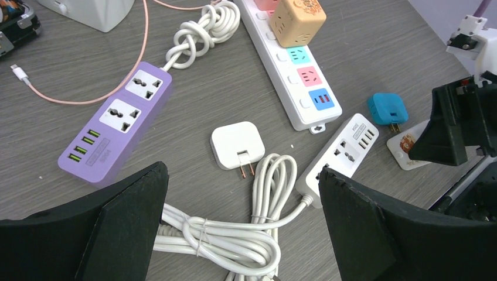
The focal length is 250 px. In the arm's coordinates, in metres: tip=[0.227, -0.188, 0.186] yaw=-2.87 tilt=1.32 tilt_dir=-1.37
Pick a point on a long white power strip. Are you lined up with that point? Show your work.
Long white power strip: at (307, 99)
Going straight down, the gripper lands at: (205, 216)
Gap right in the picture ≈ 0.133 m
Gap up in the picture ≈ 0.167 m
Picture right, in the arm's axes = (cos(yaw), sin(yaw)) = (cos(-2.87), sin(-2.87)) = (-0.963, -0.268)
Picture up, in the arm's axes = (-sin(yaw), cos(yaw)) = (0.268, -0.963)
Move = gap right × picture right + gap up × picture up = 0.133 × (-0.963, -0.268) + 0.167 × (0.268, -0.963) = (-0.083, -0.196) m
New position = tip + move = (0.227, -0.188) + (-0.083, -0.196) = (0.144, -0.384) m
Length of the move = √((-0.083)² + (-0.196)²) = 0.213 m
Lined up (within 0.02 m)? 0.213 ≥ 0.02, so no
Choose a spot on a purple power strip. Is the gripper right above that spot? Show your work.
Purple power strip: at (94, 157)
Going straight down, the gripper lands at: (205, 216)
Gap right in the picture ≈ -0.125 m
Gap up in the picture ≈ 0.048 m
Picture right, in the arm's axes = (cos(yaw), sin(yaw)) = (cos(-2.87), sin(-2.87)) = (-0.963, -0.268)
Picture up, in the arm's axes = (-sin(yaw), cos(yaw)) = (0.268, -0.963)
Move = gap right × picture right + gap up × picture up = -0.125 × (-0.963, -0.268) + 0.048 × (0.268, -0.963) = (0.133, -0.013) m
New position = tip + move = (0.227, -0.188) + (0.133, -0.013) = (0.360, -0.201) m
Length of the move = √(0.133² + (-0.013)²) = 0.134 m
Lined up (within 0.02 m)? 0.134 ≥ 0.02, so no
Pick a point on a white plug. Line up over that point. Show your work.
White plug: at (237, 144)
Going straight down, the gripper lands at: (205, 216)
Gap right in the picture ≈ 0.032 m
Gap up in the picture ≈ 0.089 m
Picture right, in the arm's axes = (cos(yaw), sin(yaw)) = (cos(-2.87), sin(-2.87)) = (-0.963, -0.268)
Picture up, in the arm's axes = (-sin(yaw), cos(yaw)) = (0.268, -0.963)
Move = gap right × picture right + gap up × picture up = 0.032 × (-0.963, -0.268) + 0.089 × (0.268, -0.963) = (-0.007, -0.094) m
New position = tip + move = (0.227, -0.188) + (-0.007, -0.094) = (0.220, -0.282) m
Length of the move = √((-0.007)² + (-0.094)²) = 0.094 m
Lined up before the move (within 0.02 m)? 0.094 ≥ 0.02, so no
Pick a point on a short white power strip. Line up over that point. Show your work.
Short white power strip: at (340, 156)
Going straight down, the gripper lands at: (205, 216)
Gap right in the picture ≈ 0.177 m
Gap up in the picture ≈ 0.083 m
Picture right, in the arm's axes = (cos(yaw), sin(yaw)) = (cos(-2.87), sin(-2.87)) = (-0.963, -0.268)
Picture up, in the arm's axes = (-sin(yaw), cos(yaw)) = (0.268, -0.963)
Move = gap right × picture right + gap up × picture up = 0.177 × (-0.963, -0.268) + 0.083 × (0.268, -0.963) = (-0.148, -0.127) m
New position = tip + move = (0.227, -0.188) + (-0.148, -0.127) = (0.079, -0.315) m
Length of the move = √((-0.148)² + (-0.127)²) = 0.195 m
Lined up before the move (within 0.02 m)? 0.195 ≥ 0.02, so no
